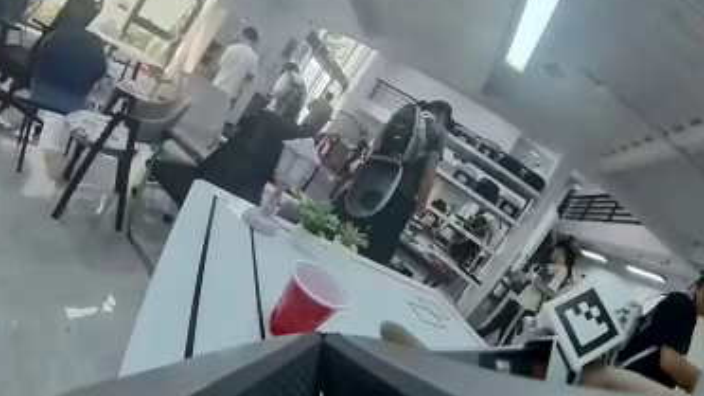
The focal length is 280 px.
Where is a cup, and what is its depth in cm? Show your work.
Location: (309, 298)
Endpoints: (283, 294), (328, 317)
Apparent size = √((328 - 283)² + (317 - 294)²) = 51 px
True size ≈ 5.2 cm
Depth = focal length · true size / apparent size = 280 · 5.2 / 51 = 28.5 cm
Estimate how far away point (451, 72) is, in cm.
342.9
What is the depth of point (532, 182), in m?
2.99
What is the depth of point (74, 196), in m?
1.34
